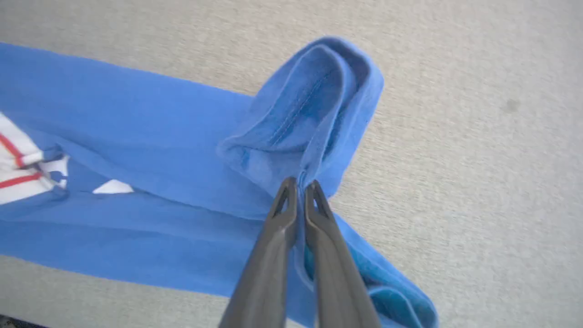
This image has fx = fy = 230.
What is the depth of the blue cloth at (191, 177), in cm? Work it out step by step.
True size ≈ 15.5 cm
Endpoints: (191, 82), (191, 290)
Size in the image = 290 − 82 = 208 px
Distance = focal length × true size / size in the image = 230 × 15.5 / 208 = 17.1 cm
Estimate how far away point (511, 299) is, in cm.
17.6
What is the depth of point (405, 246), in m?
0.173
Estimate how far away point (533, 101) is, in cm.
20.3
